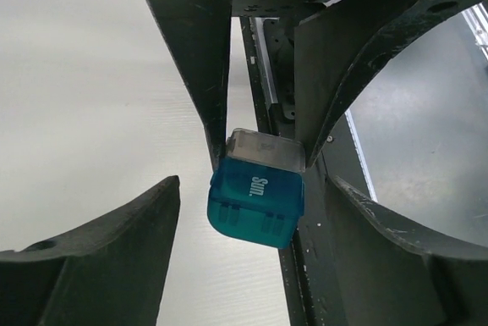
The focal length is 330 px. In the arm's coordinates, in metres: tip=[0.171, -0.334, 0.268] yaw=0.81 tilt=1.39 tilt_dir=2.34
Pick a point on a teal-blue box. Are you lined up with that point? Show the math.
Teal-blue box: at (255, 201)
Spot straight below the gripper: (251, 183)
Offset right in the picture ≈ 0.000 m
Offset up in the picture ≈ -0.012 m
Picture right, in the arm's axes = (cos(yaw), sin(yaw)) = (cos(0.81), sin(0.81)) = (0.689, 0.724)
Picture up, in the arm's axes = (-sin(yaw), cos(yaw)) = (-0.724, 0.689)
Move = offset right × picture right + offset up × picture up = 0.000 × (0.689, 0.724) + (-0.012) × (-0.724, 0.689) = (0.009, -0.008) m
Target = tip + move = (0.171, -0.334) + (0.009, -0.008) = (0.180, -0.342) m
Length of the move = √(0.009² + (-0.008)²) = 0.012 m
Lined up (within 0.02 m)? 0.012 < 0.02, so yes
